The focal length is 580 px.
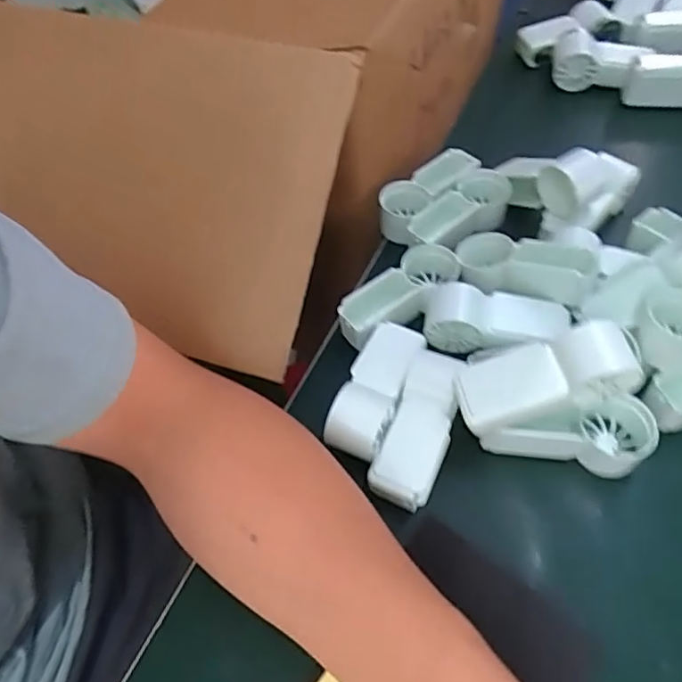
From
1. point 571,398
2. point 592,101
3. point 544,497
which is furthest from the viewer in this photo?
point 592,101

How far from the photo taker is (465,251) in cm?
42.3

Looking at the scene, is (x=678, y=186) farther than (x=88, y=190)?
Yes

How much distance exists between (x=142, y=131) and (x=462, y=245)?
0.26m

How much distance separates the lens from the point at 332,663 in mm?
269

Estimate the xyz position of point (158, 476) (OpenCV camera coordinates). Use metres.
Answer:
(-0.095, 0.070, 0.302)

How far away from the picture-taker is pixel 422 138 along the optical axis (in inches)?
18.19

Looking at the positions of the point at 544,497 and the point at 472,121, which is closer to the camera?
the point at 544,497

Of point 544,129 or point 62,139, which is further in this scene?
point 544,129

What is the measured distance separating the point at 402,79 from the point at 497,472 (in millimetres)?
273

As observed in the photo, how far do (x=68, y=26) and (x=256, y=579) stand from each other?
15.29 inches

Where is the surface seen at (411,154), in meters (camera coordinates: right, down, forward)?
(0.057, -0.151, 0.462)

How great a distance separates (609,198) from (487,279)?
0.13 m

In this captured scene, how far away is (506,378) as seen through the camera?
0.32m

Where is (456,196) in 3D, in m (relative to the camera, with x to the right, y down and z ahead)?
(0.088, -0.110, 0.436)

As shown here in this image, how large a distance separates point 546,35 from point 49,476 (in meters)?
0.60

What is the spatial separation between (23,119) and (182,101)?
144mm

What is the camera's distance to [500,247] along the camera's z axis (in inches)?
16.14

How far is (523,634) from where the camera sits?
301 mm

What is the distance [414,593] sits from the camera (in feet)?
0.85

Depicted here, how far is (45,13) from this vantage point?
1.326ft

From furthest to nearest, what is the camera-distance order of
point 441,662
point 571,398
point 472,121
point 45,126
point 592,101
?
point 472,121 > point 592,101 > point 45,126 > point 571,398 > point 441,662

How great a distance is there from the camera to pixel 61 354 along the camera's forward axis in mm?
248
